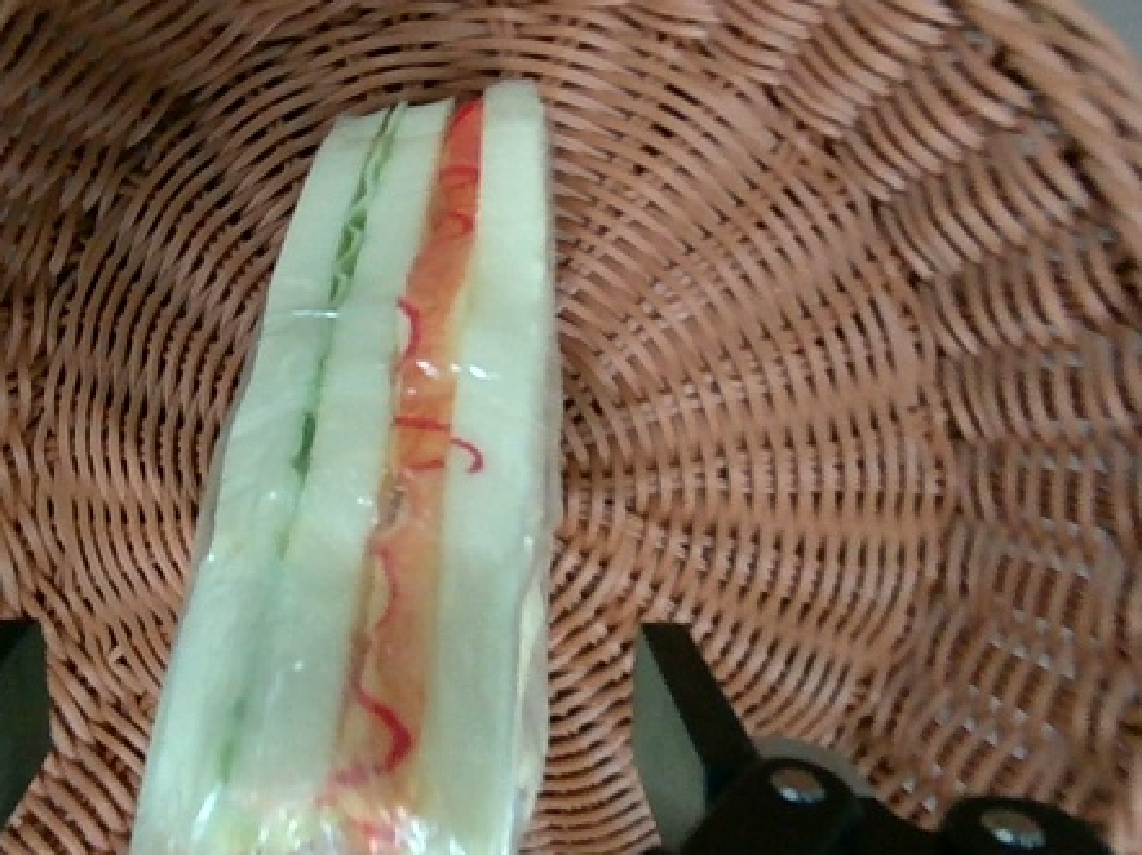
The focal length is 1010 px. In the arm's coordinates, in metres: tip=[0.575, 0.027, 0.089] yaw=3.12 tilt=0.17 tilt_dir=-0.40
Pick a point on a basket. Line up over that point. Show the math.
Basket: at (900, 313)
Going straight down, the gripper lands at: (348, 636)
Gap right in the picture ~ 0.106 m
Gap up in the picture ~ 0.045 m
Picture right, in the arm's axes = (cos(yaw), sin(yaw)) = (cos(3.12), sin(3.12)) = (-1.000, 0.022)
Picture up, in the arm's axes = (-sin(yaw), cos(yaw)) = (-0.022, -1.000)
Move = gap right * picture right + gap up * picture up = 0.106 * (-1.000, 0.022) + 0.045 * (-0.022, -1.000) = (-0.107, -0.043) m
Goal = tip + move = (0.575, 0.027) + (-0.107, -0.043) = (0.468, -0.016) m
Length of the move = sqrt((-0.107)**2 + (-0.043)**2) = 0.115 m
Lined up to begin with (within 0.02 m)? 0.115 >= 0.02, so no
